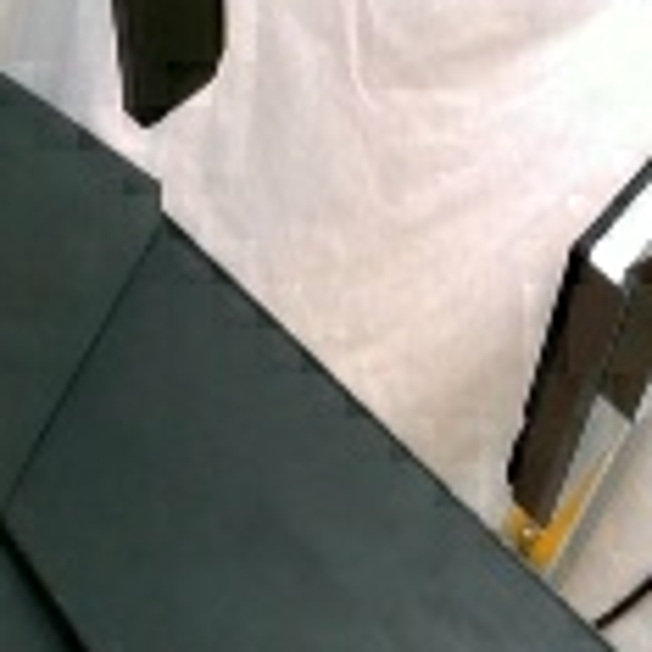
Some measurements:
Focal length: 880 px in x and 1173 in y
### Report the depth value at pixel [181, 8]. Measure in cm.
Roughly 14.4 cm

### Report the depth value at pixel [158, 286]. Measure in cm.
Roughly 58.6 cm

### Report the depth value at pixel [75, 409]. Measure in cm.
Roughly 51.9 cm

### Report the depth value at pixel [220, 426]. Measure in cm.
Roughly 51.5 cm

